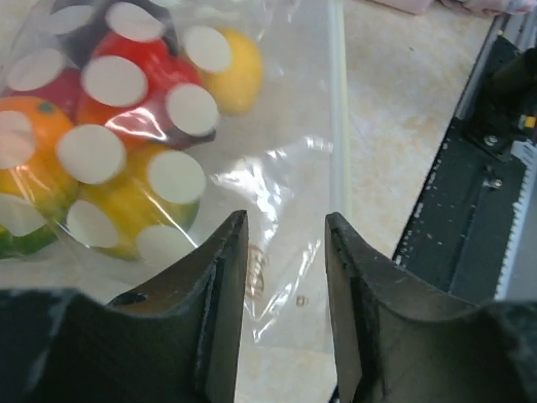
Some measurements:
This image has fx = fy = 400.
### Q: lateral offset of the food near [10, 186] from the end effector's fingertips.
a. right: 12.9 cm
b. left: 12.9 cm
b.

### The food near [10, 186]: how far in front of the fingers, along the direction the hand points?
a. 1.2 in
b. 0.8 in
a.

